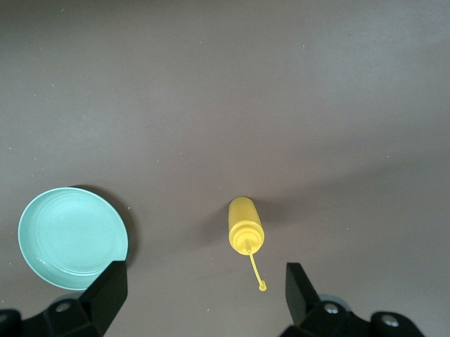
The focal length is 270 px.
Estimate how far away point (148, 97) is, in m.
0.47
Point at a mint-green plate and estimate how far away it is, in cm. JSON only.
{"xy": [72, 233], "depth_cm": 50.8}
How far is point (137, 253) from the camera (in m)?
0.52
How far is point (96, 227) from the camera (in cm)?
50.4
